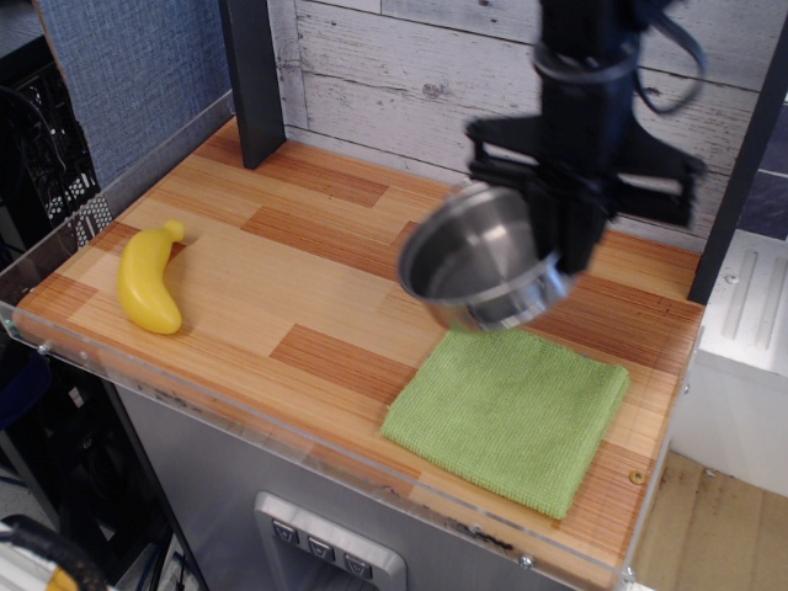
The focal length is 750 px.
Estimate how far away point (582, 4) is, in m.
0.262
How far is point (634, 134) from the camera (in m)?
0.321
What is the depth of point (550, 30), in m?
0.279
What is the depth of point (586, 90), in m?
0.278
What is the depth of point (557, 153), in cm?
31.5
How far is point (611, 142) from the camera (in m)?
0.309
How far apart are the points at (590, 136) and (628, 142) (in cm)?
2.7
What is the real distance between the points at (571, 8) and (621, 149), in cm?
7.2
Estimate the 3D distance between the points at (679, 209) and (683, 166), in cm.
2.0
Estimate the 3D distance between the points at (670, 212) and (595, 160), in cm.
4.1
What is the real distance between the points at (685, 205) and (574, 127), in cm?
5.9
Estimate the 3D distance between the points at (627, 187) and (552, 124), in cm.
4.8
